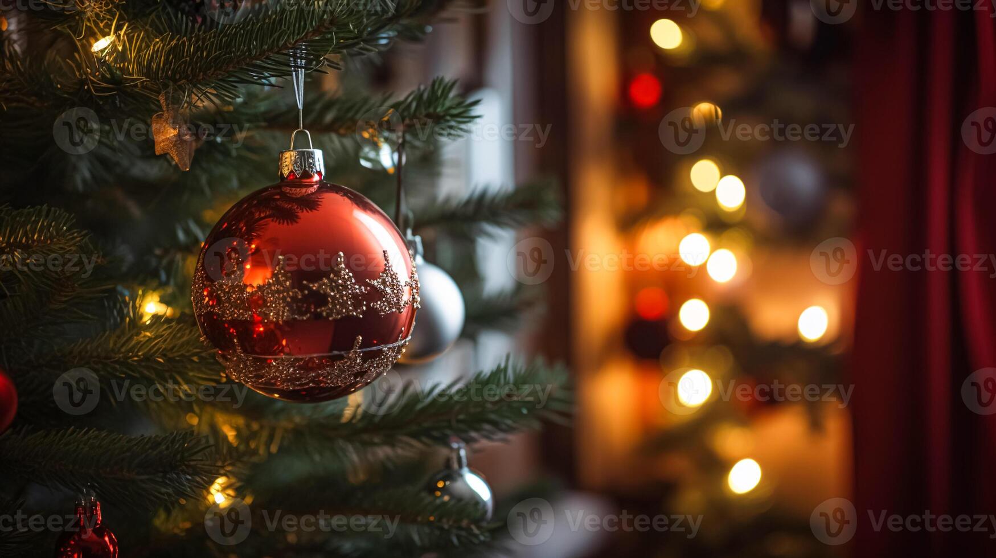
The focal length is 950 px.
<question>How far does the green pine branch seen at [393, 418] lie from the point of view of this shot? No need to be exact. Write numbers in words.</question>
<answer>three hundred eighty-seven millimetres</answer>
<question>In this picture, how far from the camera is the hanging wire seen at [400, 184]? No need to be exact. Write numbers in words.</question>
<answer>four hundred four millimetres</answer>
<question>When you look at this photo, can you tell me which of the two, the red christmas ornament seen at [305, 287] or the small silver bauble seen at [433, 312], is positioned farther away from the camera that took it?</question>
<answer>the small silver bauble</answer>
<question>How far is the surface at [941, 140] from where the picture was taken? No need to be exact. Write numbers in words.</question>
<answer>five hundred thirty-six millimetres</answer>
<question>the surface at [183, 75] vs the surface at [987, 82], which is further away</question>
<answer>the surface at [987, 82]</answer>
<question>If I'm looking through this camera, how far away is the surface at [242, 226]? No need to be exact. Write numbers in words.</question>
<answer>three hundred fifteen millimetres</answer>
